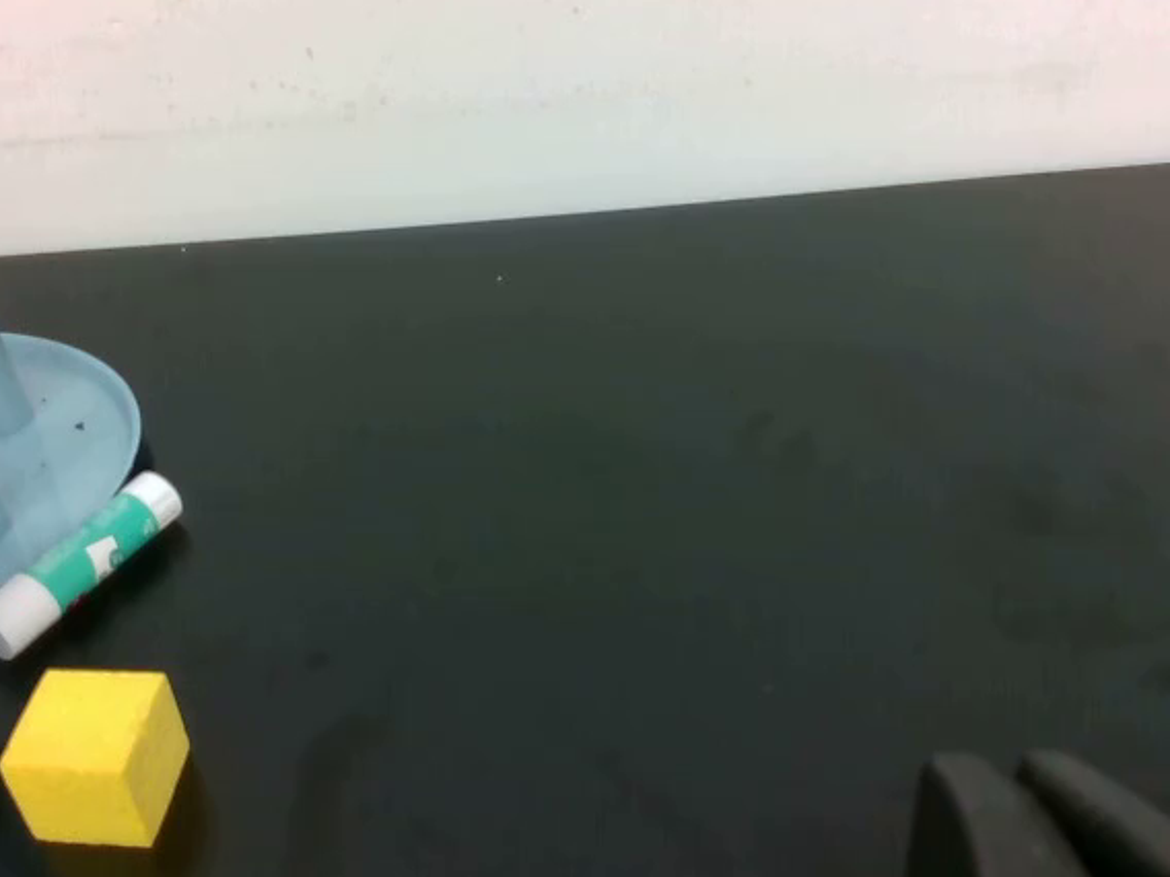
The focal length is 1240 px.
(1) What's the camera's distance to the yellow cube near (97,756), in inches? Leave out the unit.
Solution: 11.3
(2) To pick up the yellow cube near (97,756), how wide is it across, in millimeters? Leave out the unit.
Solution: 43
